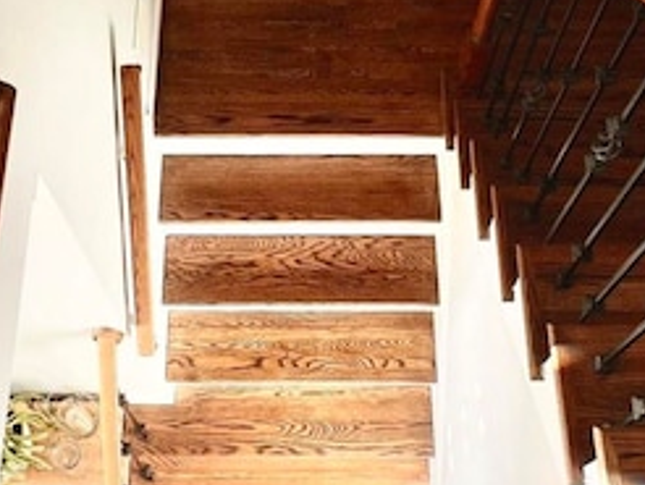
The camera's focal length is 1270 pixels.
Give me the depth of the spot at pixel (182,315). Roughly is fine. 4.0 m
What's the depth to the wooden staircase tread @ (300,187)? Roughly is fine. 3.8 m
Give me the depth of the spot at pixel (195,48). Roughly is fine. 4.0 m
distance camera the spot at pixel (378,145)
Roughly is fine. 3.7 m
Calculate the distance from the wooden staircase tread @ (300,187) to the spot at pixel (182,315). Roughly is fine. 0.6 m
